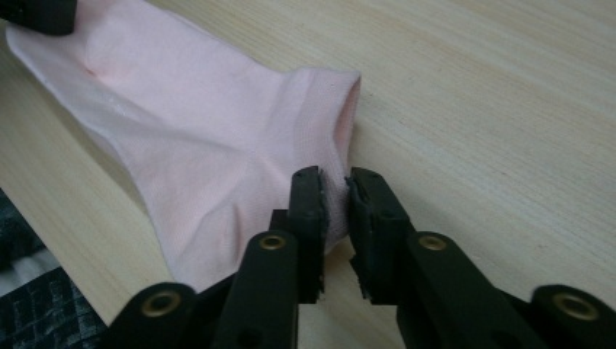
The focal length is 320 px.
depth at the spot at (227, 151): 11.8cm
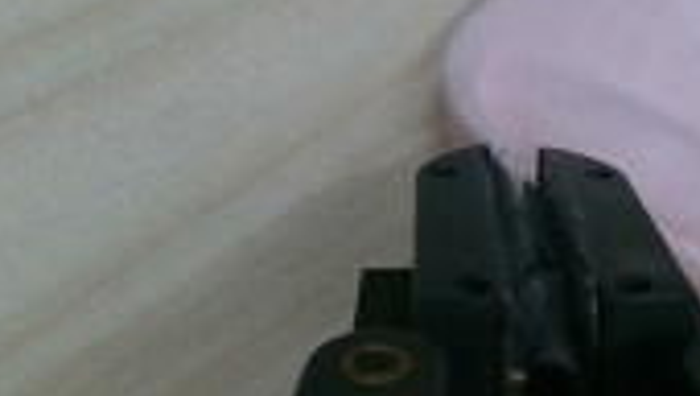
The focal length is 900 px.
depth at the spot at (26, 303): 11.0cm
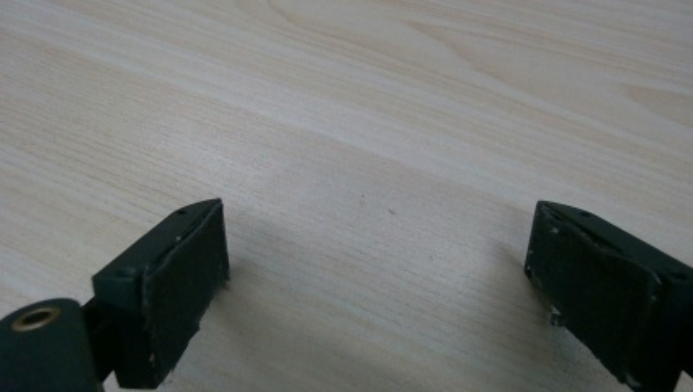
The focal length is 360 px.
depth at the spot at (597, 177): 11.7cm
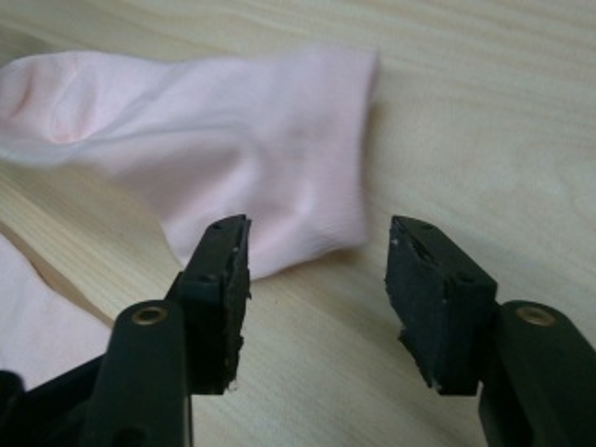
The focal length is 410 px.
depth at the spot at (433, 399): 11.8cm
